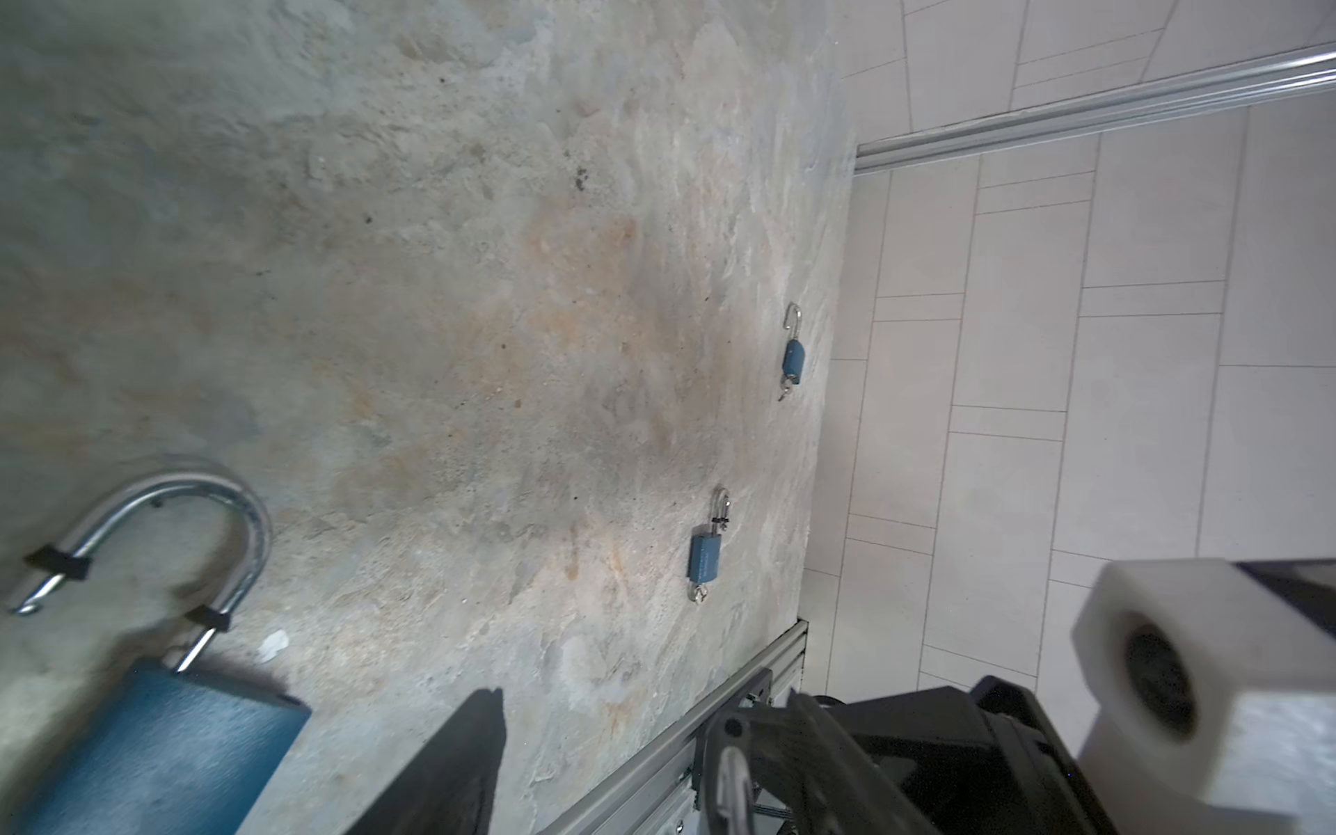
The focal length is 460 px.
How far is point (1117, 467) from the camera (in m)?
0.60
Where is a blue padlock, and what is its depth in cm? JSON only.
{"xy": [795, 352], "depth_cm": 54.2}
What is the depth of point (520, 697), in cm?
23.3
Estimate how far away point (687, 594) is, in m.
0.38
